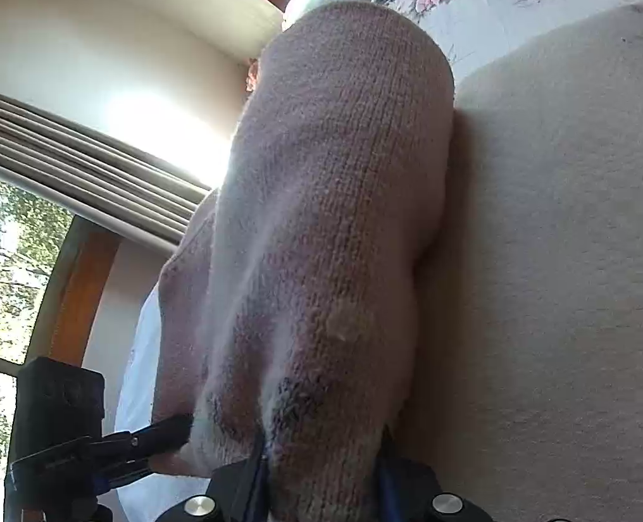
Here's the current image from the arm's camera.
pale floral bedspread position in the image = column 638, row 280
